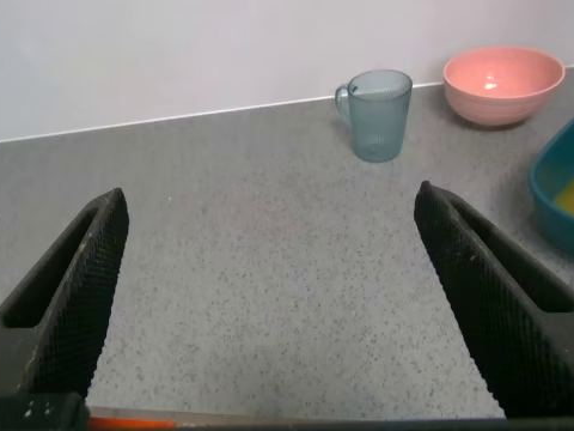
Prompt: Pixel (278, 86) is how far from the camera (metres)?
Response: About 0.734 meters.

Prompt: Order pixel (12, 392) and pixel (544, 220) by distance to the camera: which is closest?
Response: Pixel (12, 392).

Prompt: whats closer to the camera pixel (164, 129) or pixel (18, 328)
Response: Pixel (18, 328).

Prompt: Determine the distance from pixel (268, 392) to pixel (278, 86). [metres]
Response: About 0.546 meters.

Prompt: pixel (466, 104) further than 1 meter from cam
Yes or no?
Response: No.

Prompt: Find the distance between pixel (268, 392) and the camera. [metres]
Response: About 0.385 meters.

